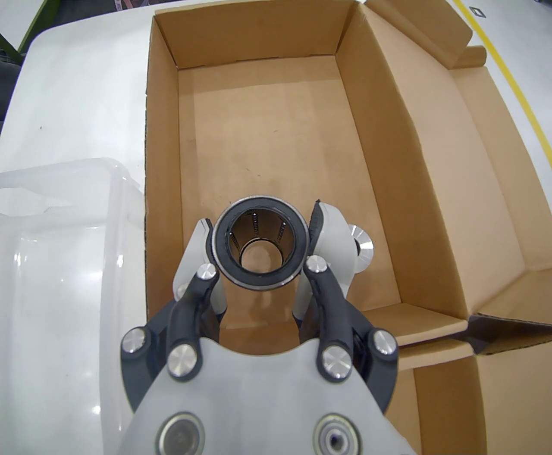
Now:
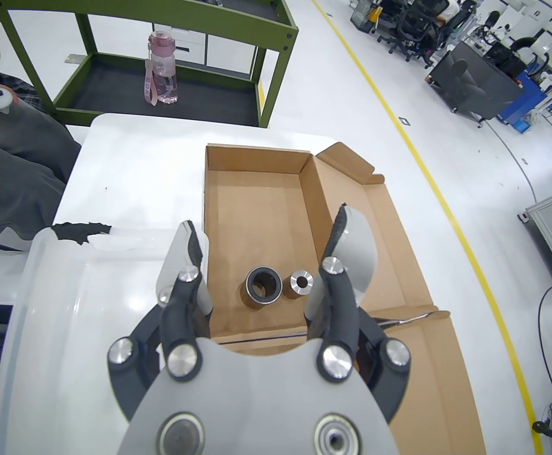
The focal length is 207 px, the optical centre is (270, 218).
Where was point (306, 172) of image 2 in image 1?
[349, 43]
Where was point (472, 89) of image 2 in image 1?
out of view
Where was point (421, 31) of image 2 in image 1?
out of view
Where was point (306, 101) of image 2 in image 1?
out of view
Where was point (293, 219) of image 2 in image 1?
[328, 134]
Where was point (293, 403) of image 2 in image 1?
on the gripper
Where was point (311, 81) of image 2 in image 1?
out of view
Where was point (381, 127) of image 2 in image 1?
hidden
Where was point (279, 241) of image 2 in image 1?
[304, 174]
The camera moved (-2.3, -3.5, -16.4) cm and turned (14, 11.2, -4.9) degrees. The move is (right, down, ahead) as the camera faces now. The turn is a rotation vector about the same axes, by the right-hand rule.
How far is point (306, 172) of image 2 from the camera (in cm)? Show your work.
In image 1: (349, 43)
Lens distortion: too large to triangulate
Estimated depth ≈ 44.8 cm
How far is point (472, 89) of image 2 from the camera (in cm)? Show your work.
In image 1: out of view, so can't triangulate
Estimated depth ≈ 229.0 cm
